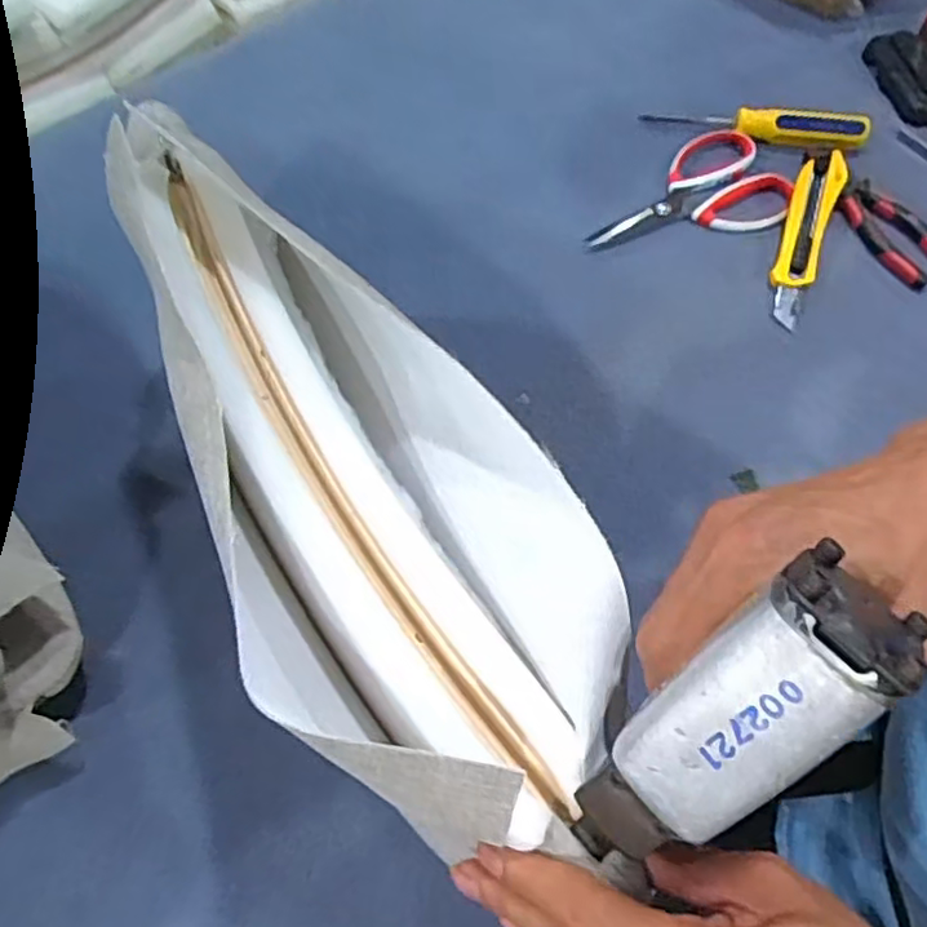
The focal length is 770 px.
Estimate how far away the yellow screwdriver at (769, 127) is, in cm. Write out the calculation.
Opposite edges: (637, 118), (872, 130)
Real span across the line of sight ≈ 21.1 cm
Span in pixels = sqrt((872 - 637)^2 + (130 - 118)^2) = 235 px
Depth = focal length * real span / span in pixels = 770 * 21.1 / 235 = 69.1 cm
